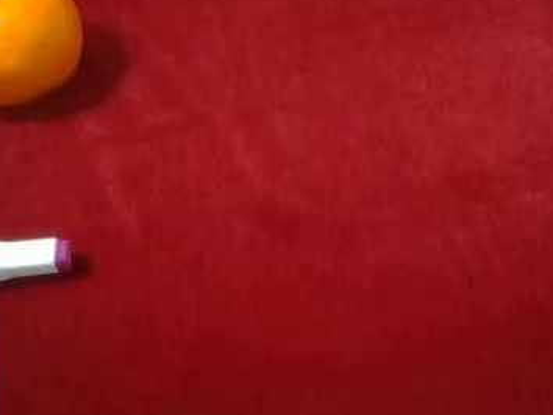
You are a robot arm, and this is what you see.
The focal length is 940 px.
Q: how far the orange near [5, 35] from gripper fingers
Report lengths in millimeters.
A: 372 millimeters
